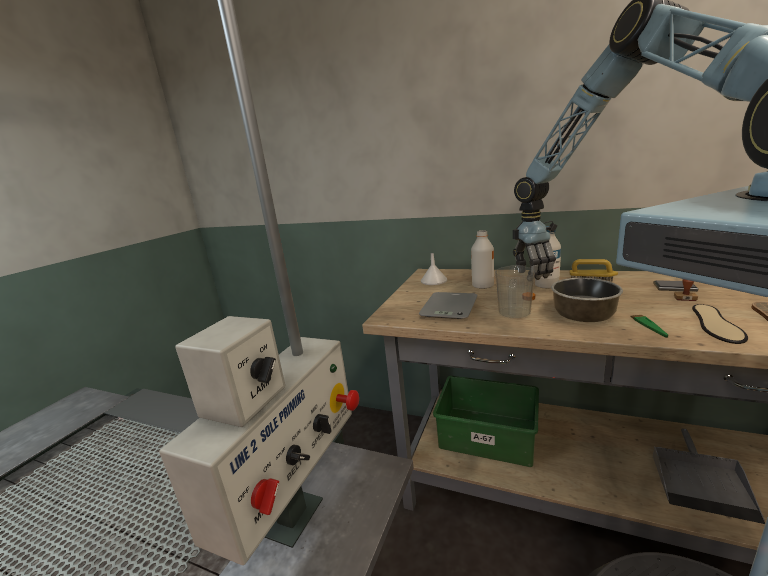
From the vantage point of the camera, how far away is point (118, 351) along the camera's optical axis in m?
1.86

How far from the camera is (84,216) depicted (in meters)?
1.71

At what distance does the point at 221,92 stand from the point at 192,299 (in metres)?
1.19

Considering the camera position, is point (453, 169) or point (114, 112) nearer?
point (453, 169)

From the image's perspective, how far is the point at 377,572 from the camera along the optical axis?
1.35 metres

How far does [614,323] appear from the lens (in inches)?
42.43

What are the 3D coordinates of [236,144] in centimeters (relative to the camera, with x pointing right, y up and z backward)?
(-79.4, 77.3, -197.9)

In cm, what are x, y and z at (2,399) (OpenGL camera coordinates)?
(-152.1, -44.4, -146.5)

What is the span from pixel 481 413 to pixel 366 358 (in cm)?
71.8

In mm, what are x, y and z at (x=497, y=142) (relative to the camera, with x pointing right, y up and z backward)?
(464, 594, -1502)

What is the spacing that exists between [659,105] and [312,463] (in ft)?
5.13

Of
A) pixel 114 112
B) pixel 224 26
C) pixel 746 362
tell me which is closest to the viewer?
pixel 224 26

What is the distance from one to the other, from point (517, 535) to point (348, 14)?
2218mm

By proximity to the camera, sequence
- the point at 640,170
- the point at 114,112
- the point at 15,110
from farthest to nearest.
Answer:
the point at 114,112 > the point at 15,110 > the point at 640,170

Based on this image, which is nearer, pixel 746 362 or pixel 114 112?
pixel 746 362

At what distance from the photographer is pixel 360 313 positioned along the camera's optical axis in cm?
205.0

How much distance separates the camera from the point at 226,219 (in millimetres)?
2185

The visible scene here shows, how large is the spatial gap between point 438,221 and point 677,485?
4.357ft

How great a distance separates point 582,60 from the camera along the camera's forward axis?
1.31 metres

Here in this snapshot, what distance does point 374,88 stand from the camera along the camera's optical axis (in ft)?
5.29

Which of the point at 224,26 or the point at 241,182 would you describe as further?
the point at 241,182

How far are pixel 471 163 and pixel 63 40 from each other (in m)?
1.87

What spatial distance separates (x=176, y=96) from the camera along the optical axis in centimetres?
201.9
